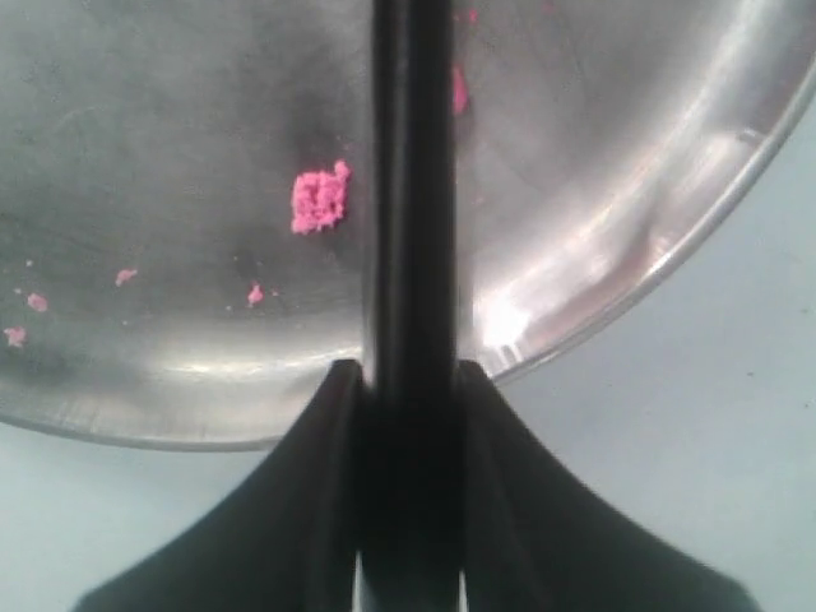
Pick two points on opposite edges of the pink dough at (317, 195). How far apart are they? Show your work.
True size ≈ 1.2 cm
Endpoints: (292, 192), (345, 200)
Size in the image = √((345 - 292)² + (200 - 192)²) = 54 px
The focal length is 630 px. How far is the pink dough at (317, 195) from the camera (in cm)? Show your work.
Depth = focal length × true size / size in the image = 630 × 1.2 / 54 = 14.0 cm
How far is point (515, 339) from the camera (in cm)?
15.7
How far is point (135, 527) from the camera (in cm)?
16.6
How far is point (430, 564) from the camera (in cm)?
10.5
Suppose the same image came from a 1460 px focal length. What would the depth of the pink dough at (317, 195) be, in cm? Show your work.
Depth = focal length × true size / size in the image = 1460 × 1.2 / 54 = 32.4 cm
